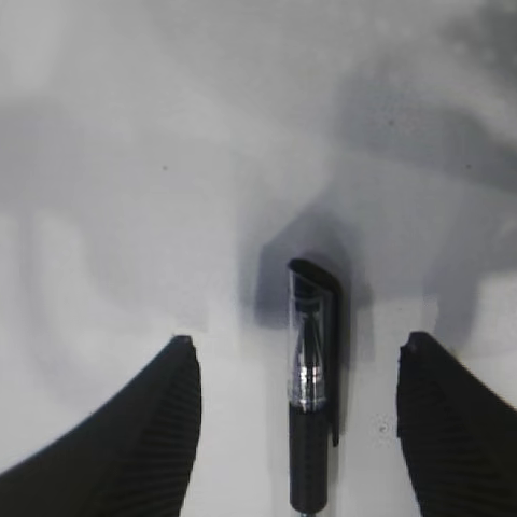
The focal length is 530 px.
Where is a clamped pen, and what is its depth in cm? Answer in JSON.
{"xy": [313, 288], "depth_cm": 12.6}
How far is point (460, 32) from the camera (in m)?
0.112
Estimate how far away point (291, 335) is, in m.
0.132
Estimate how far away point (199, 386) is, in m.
0.116
